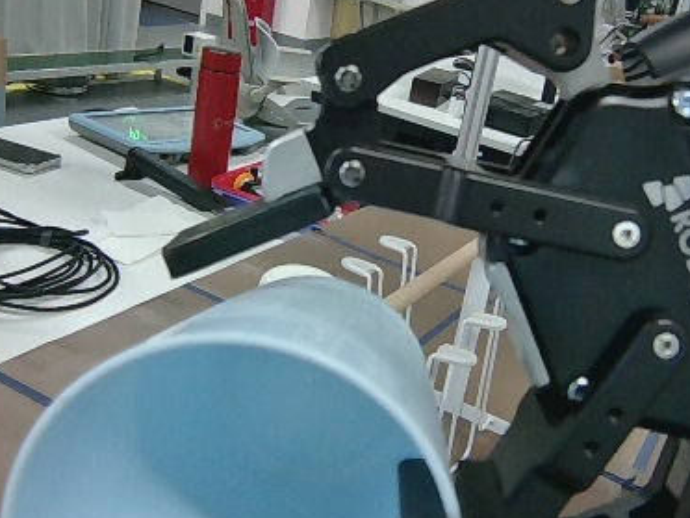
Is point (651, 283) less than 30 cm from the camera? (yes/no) Yes
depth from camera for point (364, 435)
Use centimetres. 21.9 cm
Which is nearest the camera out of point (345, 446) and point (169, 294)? Point (345, 446)
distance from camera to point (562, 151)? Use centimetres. 17.9 cm
